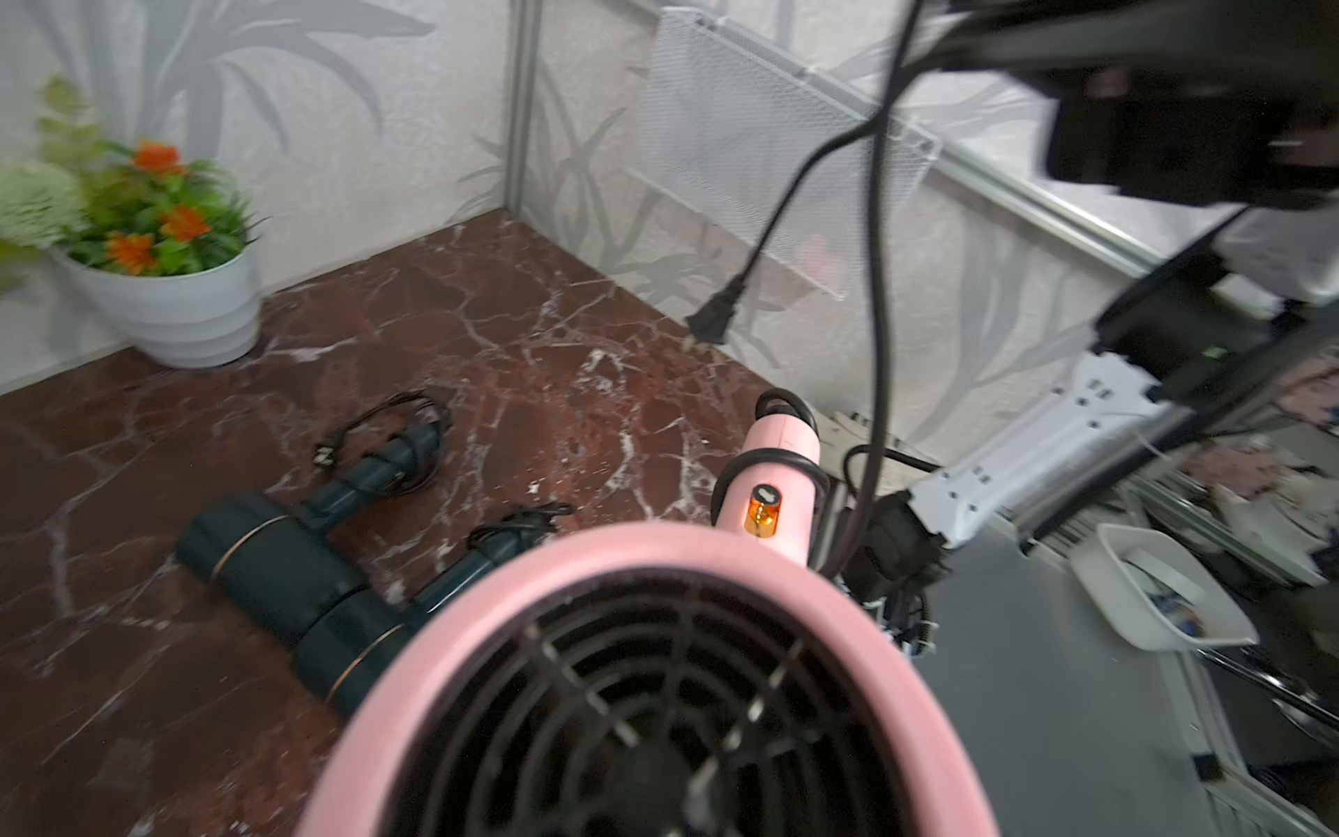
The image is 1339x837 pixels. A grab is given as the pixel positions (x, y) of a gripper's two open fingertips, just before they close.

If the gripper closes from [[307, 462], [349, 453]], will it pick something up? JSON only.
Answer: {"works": true}

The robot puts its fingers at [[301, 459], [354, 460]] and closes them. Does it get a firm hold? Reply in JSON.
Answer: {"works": true}

